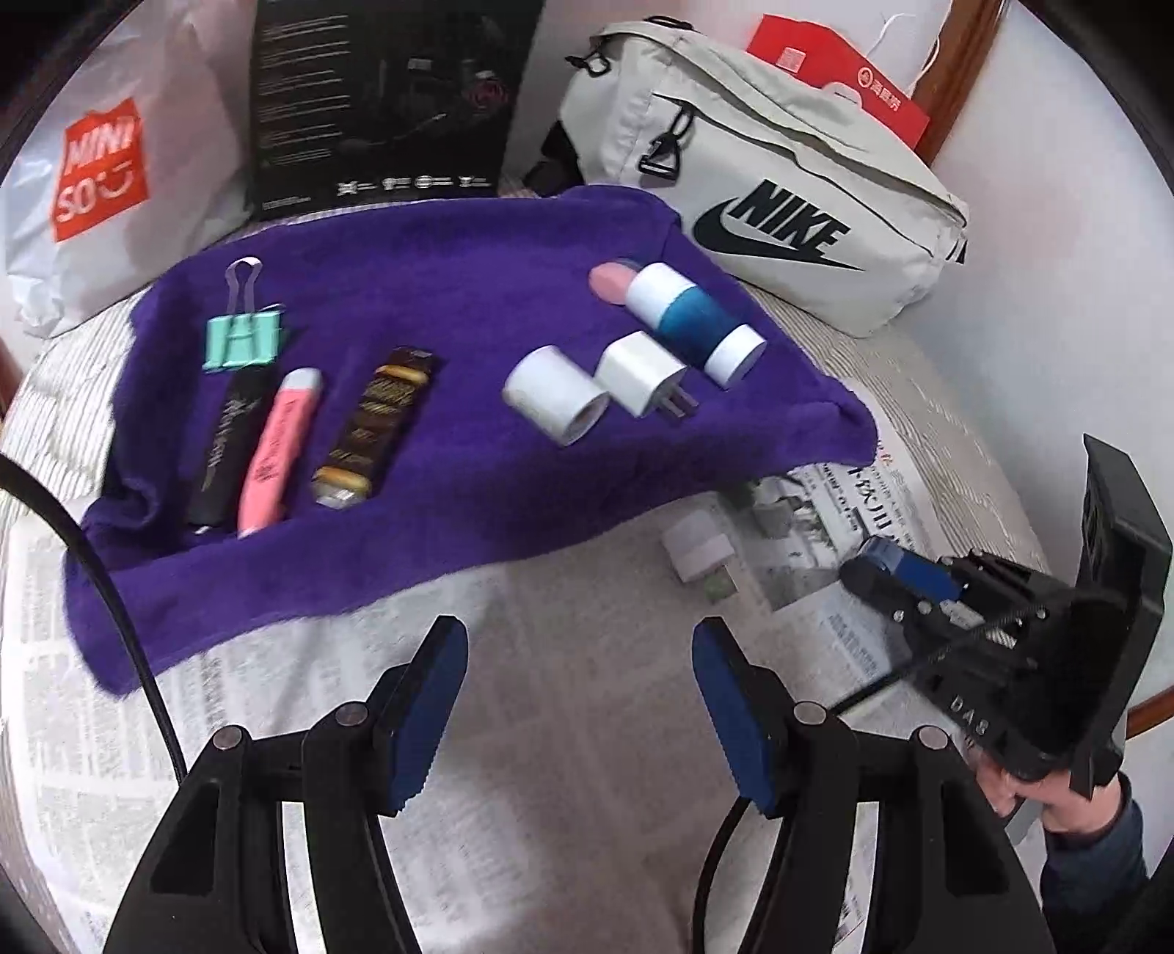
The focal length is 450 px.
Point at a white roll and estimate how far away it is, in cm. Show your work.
Pixel: (555, 392)
Edge pixels: (532, 422), (578, 367)
Span in pixels = √((578 - 532)² + (422 - 367)²) = 72 px
Physical span ≈ 2.8 cm
Depth = focal length · physical span / span in pixels = 450 · 2.8 / 72 = 17.5 cm
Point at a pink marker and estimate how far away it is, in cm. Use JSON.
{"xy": [279, 448], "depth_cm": 13.8}
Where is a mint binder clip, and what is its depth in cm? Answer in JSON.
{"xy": [243, 340], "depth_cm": 15.8}
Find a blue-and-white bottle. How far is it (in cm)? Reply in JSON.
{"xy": [694, 318], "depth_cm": 21.0}
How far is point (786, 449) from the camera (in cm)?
19.7
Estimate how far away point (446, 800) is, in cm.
11.1
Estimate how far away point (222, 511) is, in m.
0.123
